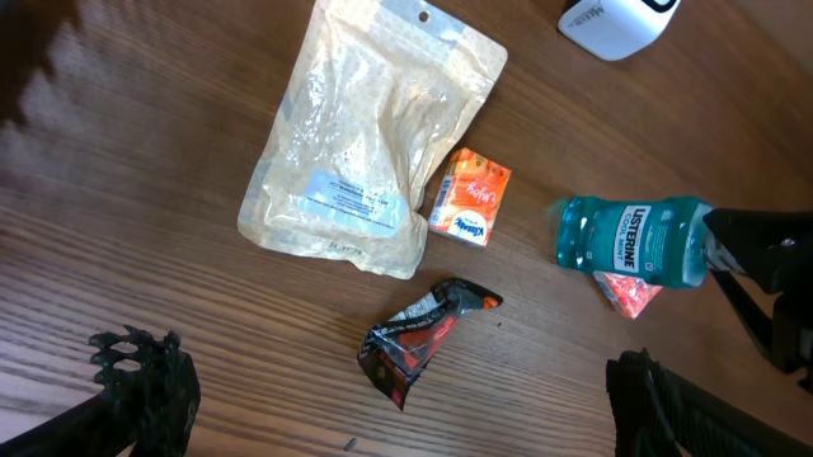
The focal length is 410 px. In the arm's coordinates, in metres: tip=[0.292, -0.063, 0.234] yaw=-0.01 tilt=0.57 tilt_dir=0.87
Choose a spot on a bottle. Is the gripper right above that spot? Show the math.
Bottle: at (633, 239)
Spot straight below the gripper: (288, 262)
Gap right in the picture: about 0.273 m
Gap up in the picture: about 0.020 m
Picture right, in the arm's axes = (cos(yaw), sin(yaw)) = (cos(-0.01), sin(-0.01)) = (1.000, -0.010)
Picture up, in the arm's axes = (-sin(yaw), cos(yaw)) = (0.010, 1.000)
Move = gap right * picture right + gap up * picture up = 0.273 * (1.000, -0.010) + 0.020 * (0.010, 1.000) = (0.273, 0.017) m
Target = tip + move = (0.292, -0.063) + (0.273, 0.017) = (0.565, -0.046) m
Distance to move = sqrt(0.273^2 + 0.017^2) = 0.274 m
Lined up (within 0.02 m)? 0.274 >= 0.02, so no
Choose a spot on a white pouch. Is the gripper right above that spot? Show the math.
White pouch: at (396, 70)
Spot straight below the gripper: (288, 262)
Gap right in the picture: about 0.077 m
Gap up in the picture: about 0.151 m
Picture right, in the arm's axes = (cos(yaw), sin(yaw)) = (cos(-0.01), sin(-0.01)) = (1.000, -0.010)
Picture up, in the arm's axes = (-sin(yaw), cos(yaw)) = (0.010, 1.000)
Move = gap right * picture right + gap up * picture up = 0.077 * (1.000, -0.010) + 0.151 * (0.010, 1.000) = (0.079, 0.150) m
Target = tip + move = (0.292, -0.063) + (0.079, 0.150) = (0.371, 0.087) m
Distance to move = sqrt(0.079^2 + 0.150^2) = 0.170 m
Lined up (within 0.02 m)? 0.170 >= 0.02, so no
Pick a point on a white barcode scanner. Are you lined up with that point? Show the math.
White barcode scanner: at (614, 26)
Spot straight below the gripper: (288, 262)
Gap right in the picture: about 0.292 m
Gap up in the picture: about 0.219 m
Picture right, in the arm's axes = (cos(yaw), sin(yaw)) = (cos(-0.01), sin(-0.01)) = (1.000, -0.010)
Picture up, in the arm's axes = (-sin(yaw), cos(yaw)) = (0.010, 1.000)
Move = gap right * picture right + gap up * picture up = 0.292 * (1.000, -0.010) + 0.219 * (0.010, 1.000) = (0.294, 0.216) m
Target = tip + move = (0.292, -0.063) + (0.294, 0.216) = (0.586, 0.153) m
Distance to move = sqrt(0.294^2 + 0.216^2) = 0.365 m
Lined up (within 0.02 m)? 0.365 >= 0.02, so no
